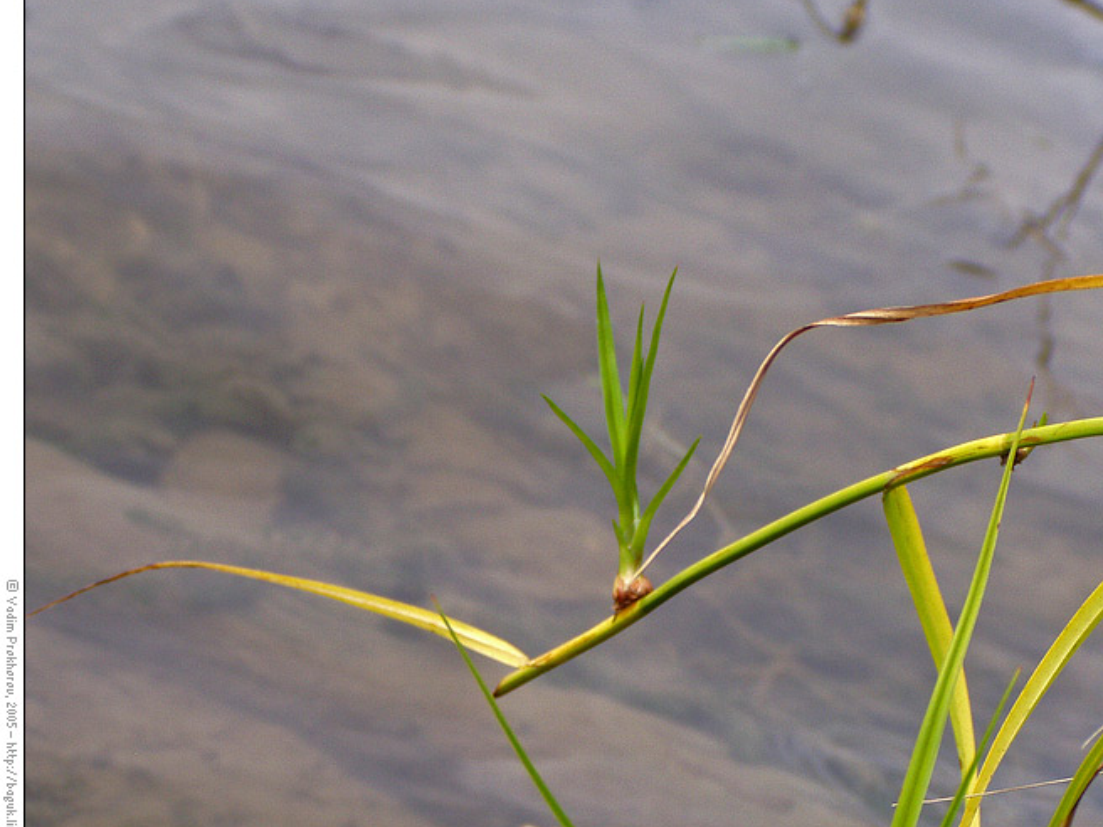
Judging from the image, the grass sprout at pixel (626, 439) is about seven centimetres long.
